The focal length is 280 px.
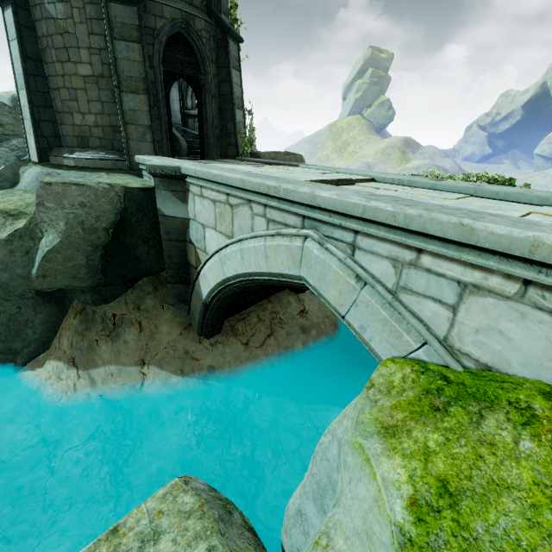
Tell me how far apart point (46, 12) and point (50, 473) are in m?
11.5

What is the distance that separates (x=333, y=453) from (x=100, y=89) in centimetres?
1064

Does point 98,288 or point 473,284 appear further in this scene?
point 98,288

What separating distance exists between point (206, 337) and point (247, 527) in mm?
4646

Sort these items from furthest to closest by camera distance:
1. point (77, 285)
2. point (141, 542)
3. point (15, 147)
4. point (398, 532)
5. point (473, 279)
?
point (15, 147), point (77, 285), point (141, 542), point (473, 279), point (398, 532)

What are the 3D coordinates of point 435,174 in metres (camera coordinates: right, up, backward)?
(3.25, 2.07, -5.64)

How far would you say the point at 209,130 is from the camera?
389 inches

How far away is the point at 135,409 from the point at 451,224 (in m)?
7.45

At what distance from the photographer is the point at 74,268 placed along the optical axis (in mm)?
6621

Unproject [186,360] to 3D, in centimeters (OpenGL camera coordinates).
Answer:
(-240, -229, -743)

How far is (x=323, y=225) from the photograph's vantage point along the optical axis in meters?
3.47

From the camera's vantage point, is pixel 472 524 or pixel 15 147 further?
pixel 15 147

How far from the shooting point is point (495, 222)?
7.10 ft

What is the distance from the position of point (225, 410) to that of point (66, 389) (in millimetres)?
3835

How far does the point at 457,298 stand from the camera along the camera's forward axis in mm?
2498

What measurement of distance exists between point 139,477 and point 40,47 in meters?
11.8

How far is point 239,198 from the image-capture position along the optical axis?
476 centimetres

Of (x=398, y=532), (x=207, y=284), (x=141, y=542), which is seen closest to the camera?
(x=398, y=532)

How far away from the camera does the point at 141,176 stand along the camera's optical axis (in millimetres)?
8648

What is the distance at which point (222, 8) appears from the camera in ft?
29.3

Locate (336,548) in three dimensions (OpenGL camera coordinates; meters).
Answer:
(0.49, -2.21, -2.23)

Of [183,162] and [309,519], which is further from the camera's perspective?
[183,162]

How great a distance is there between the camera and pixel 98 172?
846 cm
